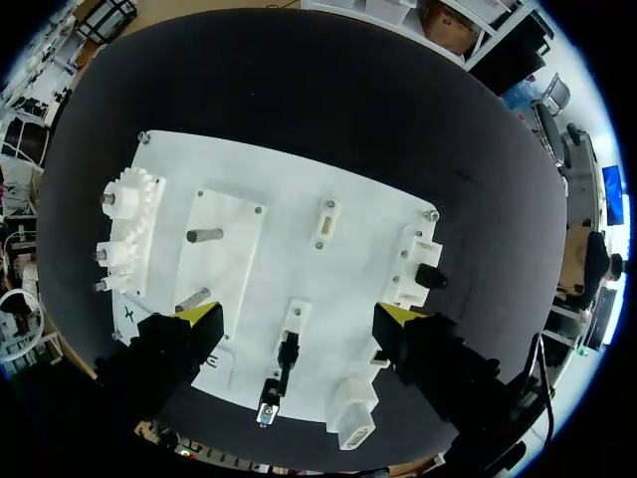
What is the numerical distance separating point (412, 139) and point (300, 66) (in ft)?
0.421

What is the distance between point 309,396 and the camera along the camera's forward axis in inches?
6.45

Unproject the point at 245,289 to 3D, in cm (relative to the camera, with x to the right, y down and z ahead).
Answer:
(-4.8, 4.5, 15.7)

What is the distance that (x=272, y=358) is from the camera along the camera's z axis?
16.1cm

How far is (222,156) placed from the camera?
0.505 feet

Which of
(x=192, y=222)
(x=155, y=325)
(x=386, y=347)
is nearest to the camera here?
(x=155, y=325)

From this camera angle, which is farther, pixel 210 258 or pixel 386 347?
pixel 210 258

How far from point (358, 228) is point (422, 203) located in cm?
6.0

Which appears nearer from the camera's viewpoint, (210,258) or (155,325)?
(155,325)

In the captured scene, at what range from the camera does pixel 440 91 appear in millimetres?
158

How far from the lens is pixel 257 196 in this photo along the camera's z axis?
155 mm

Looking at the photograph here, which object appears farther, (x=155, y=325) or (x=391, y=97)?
(x=391, y=97)

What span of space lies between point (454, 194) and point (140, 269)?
30.6cm

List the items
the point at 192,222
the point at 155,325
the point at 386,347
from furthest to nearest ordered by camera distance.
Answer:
1. the point at 192,222
2. the point at 386,347
3. the point at 155,325

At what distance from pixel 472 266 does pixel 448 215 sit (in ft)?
0.210

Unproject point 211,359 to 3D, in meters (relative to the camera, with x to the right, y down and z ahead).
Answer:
(-0.091, 0.121, 0.159)

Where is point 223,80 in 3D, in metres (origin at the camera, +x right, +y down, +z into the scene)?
(-0.083, -0.152, 0.157)

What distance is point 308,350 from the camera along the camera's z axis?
161 millimetres

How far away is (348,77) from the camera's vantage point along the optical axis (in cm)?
15.8

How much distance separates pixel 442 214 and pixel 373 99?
0.406 feet

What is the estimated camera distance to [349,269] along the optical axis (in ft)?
0.515

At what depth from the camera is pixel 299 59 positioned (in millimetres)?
157

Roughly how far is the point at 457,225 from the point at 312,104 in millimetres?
175
